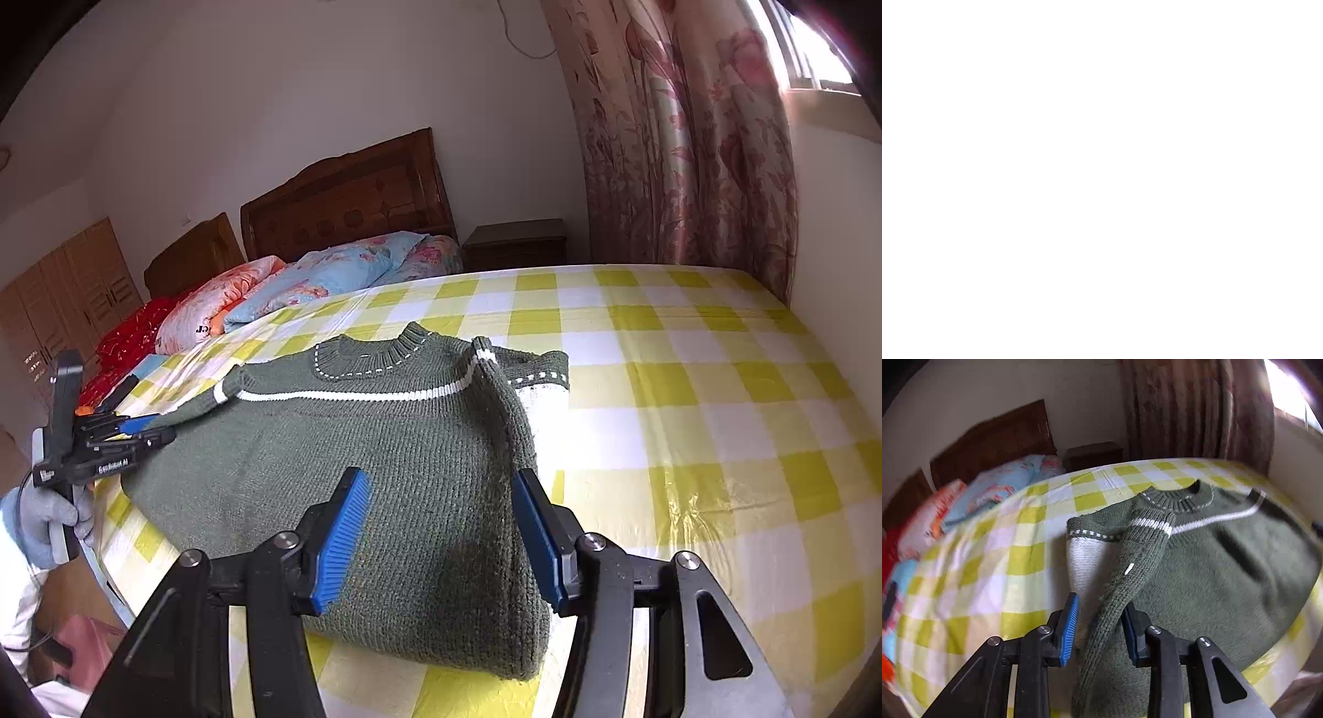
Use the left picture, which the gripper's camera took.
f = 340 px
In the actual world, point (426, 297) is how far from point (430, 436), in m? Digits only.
0.285

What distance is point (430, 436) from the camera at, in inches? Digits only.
8.7

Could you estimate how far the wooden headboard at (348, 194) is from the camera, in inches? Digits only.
62.7

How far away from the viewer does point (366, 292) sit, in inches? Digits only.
21.4

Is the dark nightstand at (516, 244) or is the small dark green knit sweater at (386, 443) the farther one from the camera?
dark nightstand

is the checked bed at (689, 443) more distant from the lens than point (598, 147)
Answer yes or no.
No

